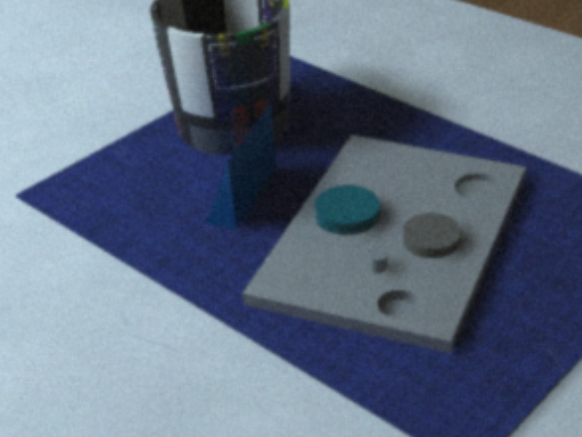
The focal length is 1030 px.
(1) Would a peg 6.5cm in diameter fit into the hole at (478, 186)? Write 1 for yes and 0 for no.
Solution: 0
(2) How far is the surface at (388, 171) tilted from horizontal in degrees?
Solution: 0
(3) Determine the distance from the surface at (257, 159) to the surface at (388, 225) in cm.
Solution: 10.4
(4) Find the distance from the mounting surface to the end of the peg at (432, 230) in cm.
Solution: 0.8
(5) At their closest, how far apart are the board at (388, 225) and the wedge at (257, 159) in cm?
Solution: 3.7
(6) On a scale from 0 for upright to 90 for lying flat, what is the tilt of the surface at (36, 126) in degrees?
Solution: 90
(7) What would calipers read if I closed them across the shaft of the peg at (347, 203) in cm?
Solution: 4.3
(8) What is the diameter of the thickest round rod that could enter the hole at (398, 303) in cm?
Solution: 2.5
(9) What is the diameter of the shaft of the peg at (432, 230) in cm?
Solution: 3.7
